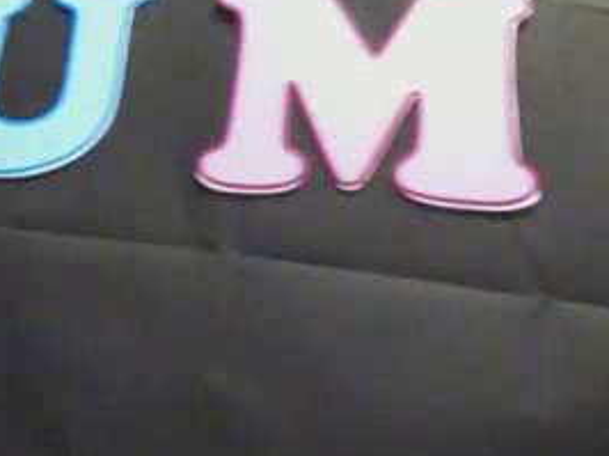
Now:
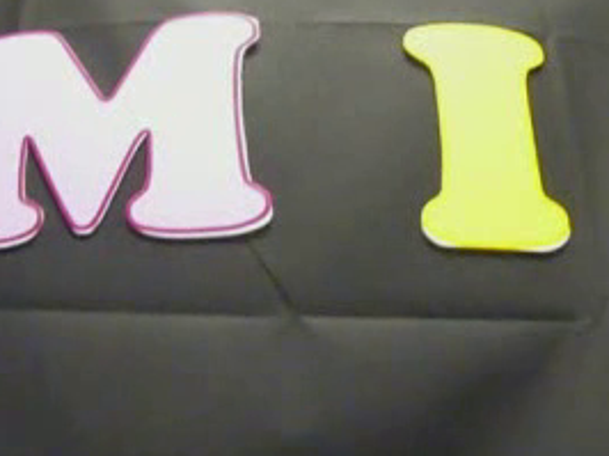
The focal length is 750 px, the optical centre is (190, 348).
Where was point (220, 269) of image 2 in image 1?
[481, 243]
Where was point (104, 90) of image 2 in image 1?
[371, 45]
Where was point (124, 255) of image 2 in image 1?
[388, 217]
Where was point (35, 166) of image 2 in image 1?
[299, 114]
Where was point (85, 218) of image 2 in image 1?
[351, 175]
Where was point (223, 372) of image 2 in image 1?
[476, 346]
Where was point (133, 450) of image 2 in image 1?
[381, 412]
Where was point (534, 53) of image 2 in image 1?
out of view
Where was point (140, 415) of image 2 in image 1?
[392, 379]
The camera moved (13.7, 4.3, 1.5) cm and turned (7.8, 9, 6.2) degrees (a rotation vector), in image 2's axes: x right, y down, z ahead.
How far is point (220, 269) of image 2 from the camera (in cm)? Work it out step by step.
In image 1: (481, 243)
Lens distortion: too large to triangulate
Depth ≈ 72.6 cm
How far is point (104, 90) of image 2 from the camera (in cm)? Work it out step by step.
In image 1: (371, 45)
Lens distortion: too large to triangulate
Depth ≈ 80.3 cm
